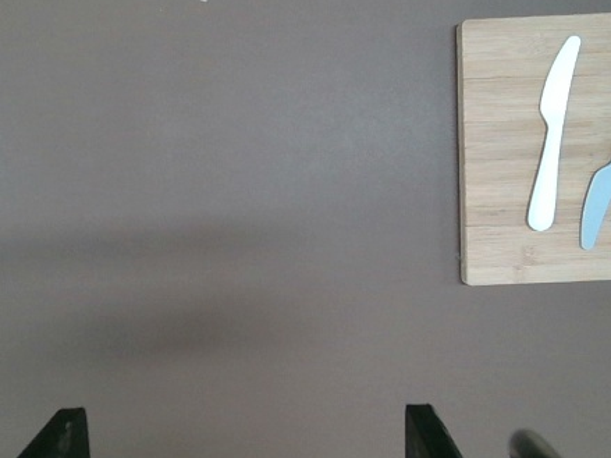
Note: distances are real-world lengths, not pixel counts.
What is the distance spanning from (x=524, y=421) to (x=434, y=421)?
1.475ft

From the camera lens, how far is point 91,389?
1.668 ft

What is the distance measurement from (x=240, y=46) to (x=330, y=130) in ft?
0.366

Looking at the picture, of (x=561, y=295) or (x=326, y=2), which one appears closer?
(x=326, y=2)

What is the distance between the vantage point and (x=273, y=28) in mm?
482

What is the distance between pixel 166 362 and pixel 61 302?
0.114 meters

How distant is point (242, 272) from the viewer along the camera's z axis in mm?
503

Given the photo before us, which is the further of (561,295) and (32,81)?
(561,295)

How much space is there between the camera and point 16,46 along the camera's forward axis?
0.474 m

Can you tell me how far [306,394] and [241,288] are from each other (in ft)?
0.392

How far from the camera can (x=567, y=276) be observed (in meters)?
0.503

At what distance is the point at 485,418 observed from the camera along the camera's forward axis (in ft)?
1.724

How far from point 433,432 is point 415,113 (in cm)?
40.1

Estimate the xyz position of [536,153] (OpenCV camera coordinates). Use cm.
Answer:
(20.7, -6.8, 49.0)

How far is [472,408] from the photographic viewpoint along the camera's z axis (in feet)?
1.719

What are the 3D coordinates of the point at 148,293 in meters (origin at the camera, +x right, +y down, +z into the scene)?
(-0.148, 0.060, 0.501)

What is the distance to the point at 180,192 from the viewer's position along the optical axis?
49.3 cm

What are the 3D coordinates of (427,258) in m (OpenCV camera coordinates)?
(0.114, 0.027, 0.508)

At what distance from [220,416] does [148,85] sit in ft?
1.046

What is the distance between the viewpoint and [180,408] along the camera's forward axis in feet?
1.684
